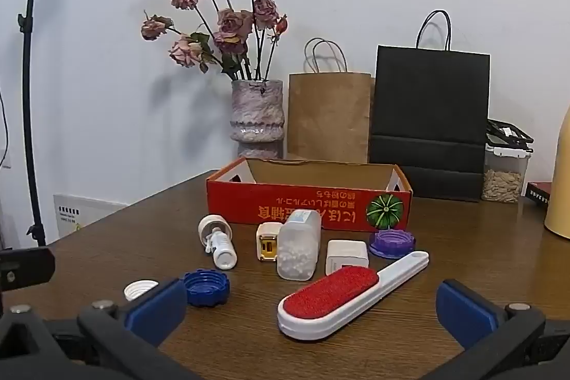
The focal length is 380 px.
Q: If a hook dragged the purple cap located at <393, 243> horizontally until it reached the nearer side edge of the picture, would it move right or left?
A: right
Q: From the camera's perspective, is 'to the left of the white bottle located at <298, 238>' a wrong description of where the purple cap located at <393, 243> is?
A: yes
